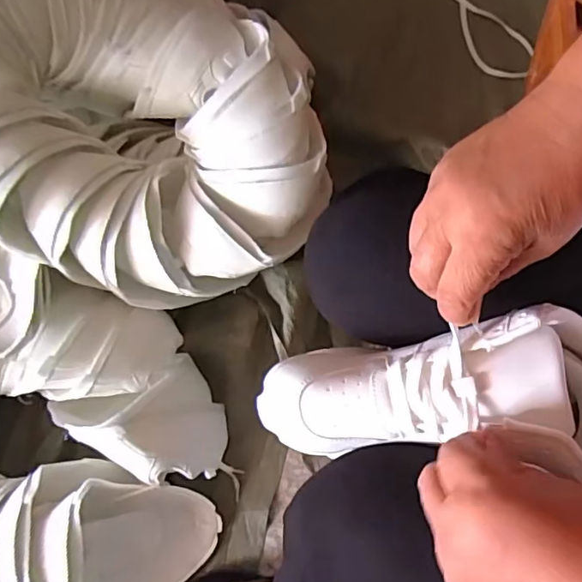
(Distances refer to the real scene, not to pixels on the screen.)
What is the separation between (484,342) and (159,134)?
0.65 meters

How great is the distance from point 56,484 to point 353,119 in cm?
69.3

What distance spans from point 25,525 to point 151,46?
0.63 meters

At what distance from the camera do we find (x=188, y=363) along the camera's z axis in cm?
83.8

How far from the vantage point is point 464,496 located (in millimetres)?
238

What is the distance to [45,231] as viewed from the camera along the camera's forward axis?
0.72m

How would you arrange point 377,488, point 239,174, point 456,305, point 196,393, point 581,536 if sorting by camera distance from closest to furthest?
1. point 581,536
2. point 456,305
3. point 377,488
4. point 239,174
5. point 196,393

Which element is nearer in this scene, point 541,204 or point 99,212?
point 541,204

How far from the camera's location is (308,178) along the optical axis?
2.297ft

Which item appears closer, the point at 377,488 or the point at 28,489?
the point at 377,488

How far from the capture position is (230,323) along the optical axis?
859 millimetres

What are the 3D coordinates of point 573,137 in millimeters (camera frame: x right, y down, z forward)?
(137, -73, 253)

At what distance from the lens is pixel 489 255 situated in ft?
0.86

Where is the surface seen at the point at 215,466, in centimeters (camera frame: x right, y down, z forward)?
(-9.4, 23.6, 73.8)

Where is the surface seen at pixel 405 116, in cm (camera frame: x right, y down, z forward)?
(19.6, -28.8, 91.5)

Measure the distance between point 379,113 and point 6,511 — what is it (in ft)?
2.57

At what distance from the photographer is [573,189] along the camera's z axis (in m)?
0.26

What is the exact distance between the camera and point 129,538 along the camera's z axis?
2.506 feet

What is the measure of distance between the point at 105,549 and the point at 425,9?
3.201 ft

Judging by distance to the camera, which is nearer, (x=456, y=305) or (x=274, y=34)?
(x=456, y=305)

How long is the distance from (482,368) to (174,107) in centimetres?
57.8

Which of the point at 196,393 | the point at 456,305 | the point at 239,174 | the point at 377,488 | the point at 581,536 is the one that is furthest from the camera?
the point at 196,393

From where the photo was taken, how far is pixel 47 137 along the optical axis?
721 millimetres
